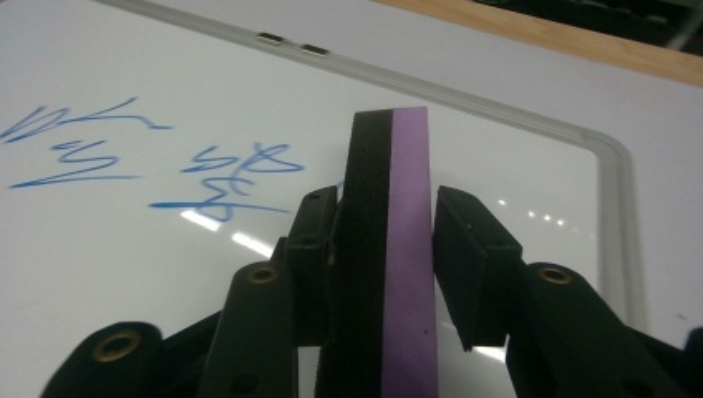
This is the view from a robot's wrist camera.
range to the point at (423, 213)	9.9 cm.
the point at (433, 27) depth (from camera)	29.8 cm.
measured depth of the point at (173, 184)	17.3 cm.
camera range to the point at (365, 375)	7.7 cm.
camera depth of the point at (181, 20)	26.2 cm.
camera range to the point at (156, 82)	21.9 cm.
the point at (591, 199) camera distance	18.3 cm.
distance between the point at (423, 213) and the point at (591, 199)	13.3 cm.
